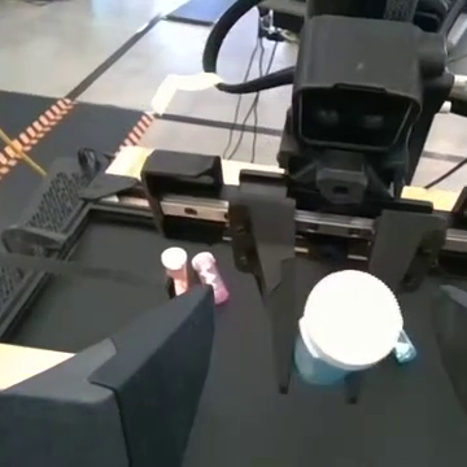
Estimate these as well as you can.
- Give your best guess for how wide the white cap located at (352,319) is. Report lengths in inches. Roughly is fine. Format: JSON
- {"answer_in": 1}
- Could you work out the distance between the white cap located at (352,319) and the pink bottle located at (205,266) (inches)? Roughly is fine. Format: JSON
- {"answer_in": 17}
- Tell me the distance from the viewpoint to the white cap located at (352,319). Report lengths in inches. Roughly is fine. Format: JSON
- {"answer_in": 4}
